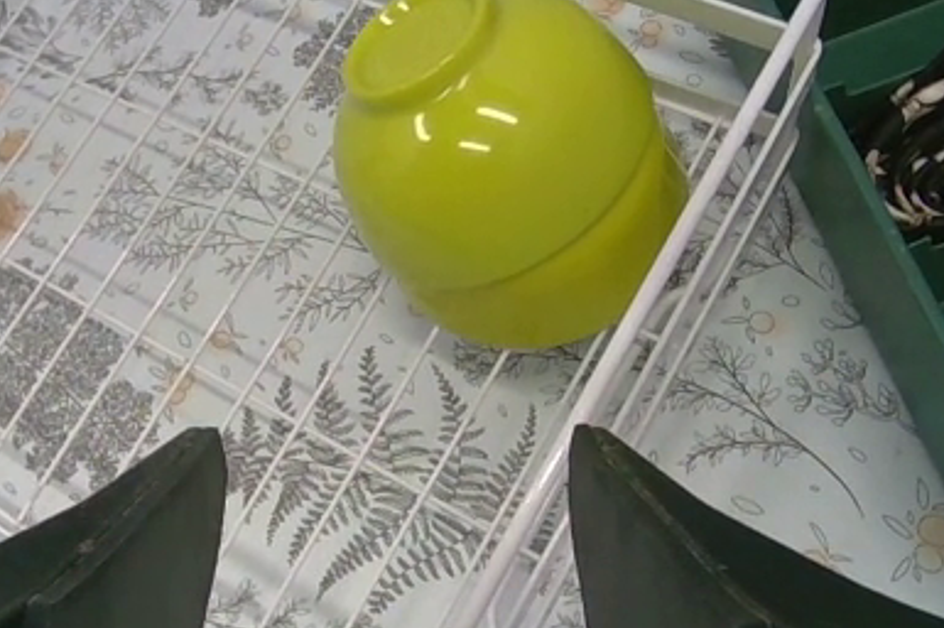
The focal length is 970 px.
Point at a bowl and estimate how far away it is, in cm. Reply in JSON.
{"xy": [508, 165], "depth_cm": 28.4}
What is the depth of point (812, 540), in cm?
33.7
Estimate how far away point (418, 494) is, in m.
0.374
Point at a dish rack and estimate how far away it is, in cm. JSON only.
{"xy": [143, 266], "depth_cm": 44.1}
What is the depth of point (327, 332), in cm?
40.8
